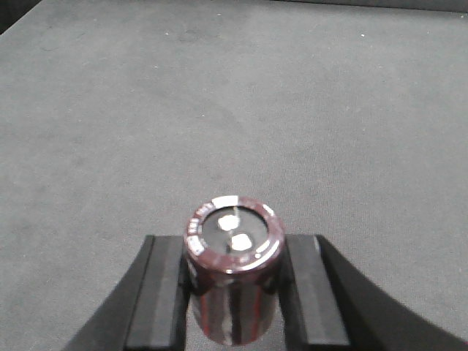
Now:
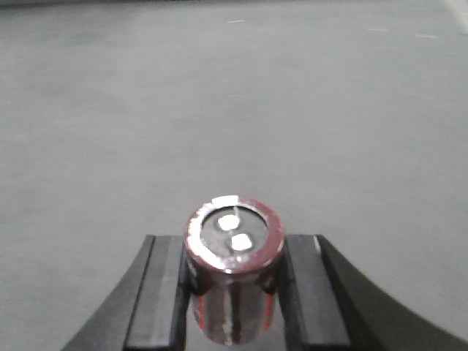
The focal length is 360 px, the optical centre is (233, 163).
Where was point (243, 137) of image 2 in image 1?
[332, 181]
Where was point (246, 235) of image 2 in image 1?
moved
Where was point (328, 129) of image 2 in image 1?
[439, 188]
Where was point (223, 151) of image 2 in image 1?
[306, 194]
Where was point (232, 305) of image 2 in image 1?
moved
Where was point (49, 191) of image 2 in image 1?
[112, 208]
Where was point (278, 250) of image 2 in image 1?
moved
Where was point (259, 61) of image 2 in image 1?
[359, 84]
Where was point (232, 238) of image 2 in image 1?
moved
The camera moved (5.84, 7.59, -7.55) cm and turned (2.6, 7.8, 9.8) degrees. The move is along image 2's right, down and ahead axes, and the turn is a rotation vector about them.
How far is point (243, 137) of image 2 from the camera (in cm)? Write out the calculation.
Same point in image 1: (332, 181)
Lens distortion: small
Corrected for the turn = (332, 181) rotated by (-2.6, -7.8, -9.8) degrees = (284, 184)
Parallax in y = 184 − 137 = 47 px
Pixels from centre = 184 − 163 = 21 px
Depth = (focal length × move down − pixels from centre × move ahead) / parallax = (360 × 7.59 − 21 × (-7.55)) / 47 = (2732.4 − (-158.55)) / 47 = 2890.95 / 47 = 61.5 cm
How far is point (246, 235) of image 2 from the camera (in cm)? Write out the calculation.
Same point in image 1: it moved, so can't triangulate
Depth ≈ 10.7 cm
